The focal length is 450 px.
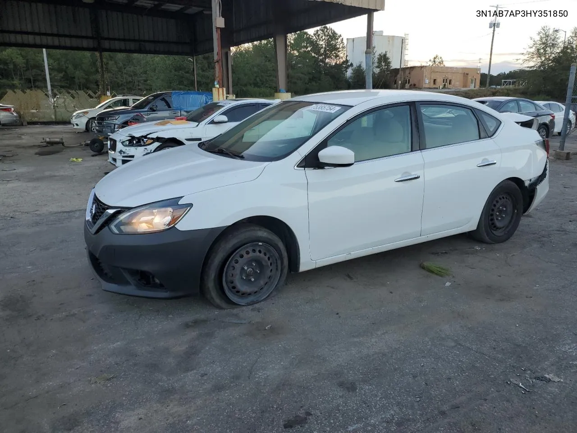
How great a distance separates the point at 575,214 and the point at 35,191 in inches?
351

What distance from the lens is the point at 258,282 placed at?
367cm

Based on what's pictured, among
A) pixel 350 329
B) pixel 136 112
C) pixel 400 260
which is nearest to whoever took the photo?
pixel 350 329

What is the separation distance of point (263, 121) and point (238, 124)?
40 centimetres

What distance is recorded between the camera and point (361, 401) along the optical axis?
2.57 metres

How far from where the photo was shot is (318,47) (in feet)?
201

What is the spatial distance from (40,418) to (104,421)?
355 millimetres

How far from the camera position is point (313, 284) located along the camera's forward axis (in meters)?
4.16

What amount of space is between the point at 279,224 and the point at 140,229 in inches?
42.7

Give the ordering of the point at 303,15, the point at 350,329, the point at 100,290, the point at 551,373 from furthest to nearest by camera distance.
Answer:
the point at 303,15, the point at 100,290, the point at 350,329, the point at 551,373

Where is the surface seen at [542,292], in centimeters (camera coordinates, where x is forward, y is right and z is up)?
(401, 229, -68)

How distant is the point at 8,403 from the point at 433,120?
407 centimetres

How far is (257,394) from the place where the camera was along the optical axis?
2.63 metres

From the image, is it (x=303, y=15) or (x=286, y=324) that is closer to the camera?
(x=286, y=324)

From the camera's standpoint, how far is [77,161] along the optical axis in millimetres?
11844

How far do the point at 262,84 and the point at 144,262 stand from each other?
193 ft

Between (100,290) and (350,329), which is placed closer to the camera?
(350,329)

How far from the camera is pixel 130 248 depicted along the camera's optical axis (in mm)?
3211

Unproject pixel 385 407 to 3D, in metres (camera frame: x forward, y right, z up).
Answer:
(2.52, 0.55, -1.08)

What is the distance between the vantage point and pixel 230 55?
22953 mm

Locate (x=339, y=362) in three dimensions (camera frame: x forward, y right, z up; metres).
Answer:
(2.95, 0.34, -0.96)

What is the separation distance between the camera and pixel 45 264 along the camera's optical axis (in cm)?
459
